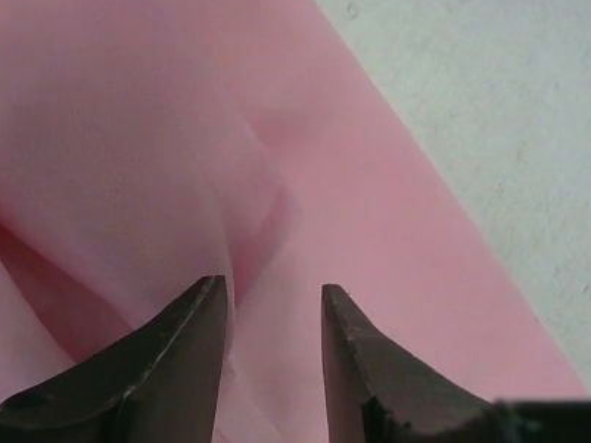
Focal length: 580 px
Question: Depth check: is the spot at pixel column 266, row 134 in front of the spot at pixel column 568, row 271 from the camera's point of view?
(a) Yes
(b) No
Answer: a

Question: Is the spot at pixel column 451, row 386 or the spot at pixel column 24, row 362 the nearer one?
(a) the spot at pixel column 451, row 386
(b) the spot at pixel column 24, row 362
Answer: a

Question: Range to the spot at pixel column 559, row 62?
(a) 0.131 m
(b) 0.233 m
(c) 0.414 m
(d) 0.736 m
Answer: b

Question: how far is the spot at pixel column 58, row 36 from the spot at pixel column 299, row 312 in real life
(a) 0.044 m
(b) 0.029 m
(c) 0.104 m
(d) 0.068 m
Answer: c

